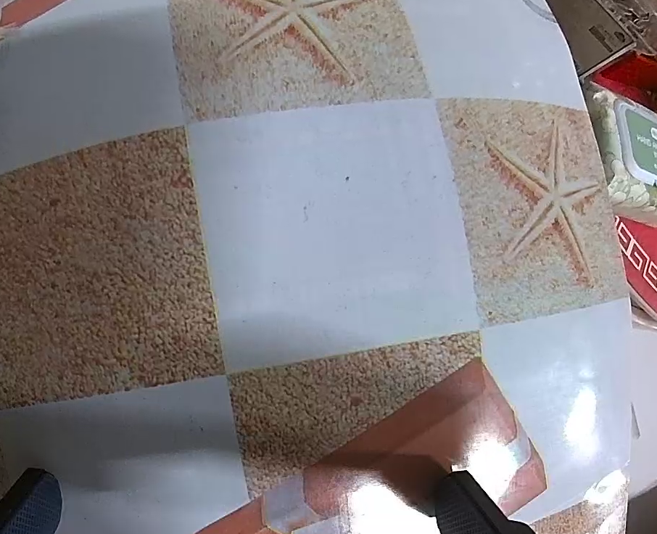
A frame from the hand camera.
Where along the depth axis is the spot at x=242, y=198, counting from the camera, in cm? 10.3 centimetres
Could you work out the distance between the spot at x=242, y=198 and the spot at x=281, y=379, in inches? 1.7 inches
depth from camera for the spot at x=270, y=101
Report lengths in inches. 4.2 inches
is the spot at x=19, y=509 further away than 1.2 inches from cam yes
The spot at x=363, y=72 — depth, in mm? 110 millimetres
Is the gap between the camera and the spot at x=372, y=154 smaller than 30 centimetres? yes
